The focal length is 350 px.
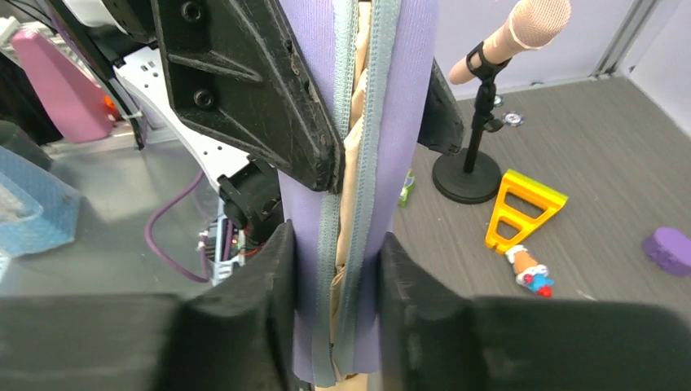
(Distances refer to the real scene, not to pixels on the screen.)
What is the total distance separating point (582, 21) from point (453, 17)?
0.889 feet

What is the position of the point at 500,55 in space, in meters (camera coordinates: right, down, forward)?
(0.174, -0.160, 0.398)

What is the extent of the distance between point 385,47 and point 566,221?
22.20 inches

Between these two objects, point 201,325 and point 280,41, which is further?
point 280,41

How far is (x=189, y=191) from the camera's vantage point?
0.63 m

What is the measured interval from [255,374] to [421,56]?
0.09 metres

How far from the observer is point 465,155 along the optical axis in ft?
2.01

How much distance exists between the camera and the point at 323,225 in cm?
11.0

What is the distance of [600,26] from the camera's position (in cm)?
70.0

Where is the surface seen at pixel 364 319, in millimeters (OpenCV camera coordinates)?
(6, 45, 128)

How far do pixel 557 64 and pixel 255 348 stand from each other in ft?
2.93

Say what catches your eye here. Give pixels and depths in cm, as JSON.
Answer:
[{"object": "umbrella", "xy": [352, 163], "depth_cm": 9.9}, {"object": "lavender case", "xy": [403, 122], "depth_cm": 10.1}]

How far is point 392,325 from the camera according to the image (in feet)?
0.32

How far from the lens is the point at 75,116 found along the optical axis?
2.271 feet

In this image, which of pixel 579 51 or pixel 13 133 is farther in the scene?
pixel 579 51

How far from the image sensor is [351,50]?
0.09 m

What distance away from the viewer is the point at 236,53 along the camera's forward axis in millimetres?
116

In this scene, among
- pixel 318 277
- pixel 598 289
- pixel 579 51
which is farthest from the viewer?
pixel 579 51
